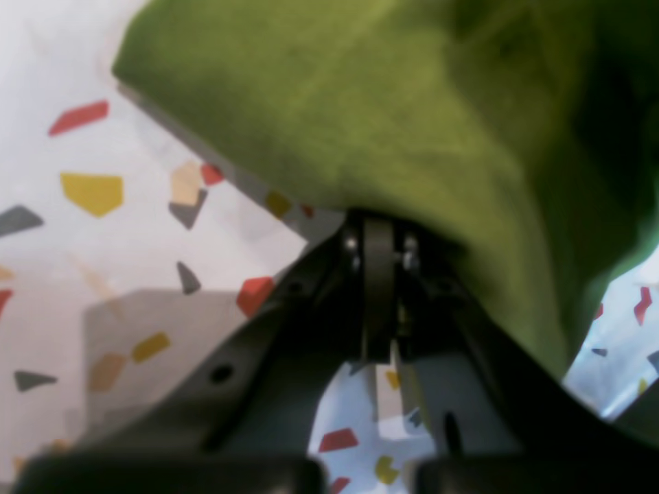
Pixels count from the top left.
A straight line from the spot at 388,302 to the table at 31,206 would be 3.5 inches long.
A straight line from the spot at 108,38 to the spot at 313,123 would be 2.0 inches long.
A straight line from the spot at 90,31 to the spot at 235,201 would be 2.0 inches long.
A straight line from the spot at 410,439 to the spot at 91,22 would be 6.1 inches long.
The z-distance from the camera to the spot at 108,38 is 3.8 inches.
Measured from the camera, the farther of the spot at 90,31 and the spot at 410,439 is the spot at 410,439.
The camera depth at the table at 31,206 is 3.8 inches.
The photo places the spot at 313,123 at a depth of 3.8 inches.
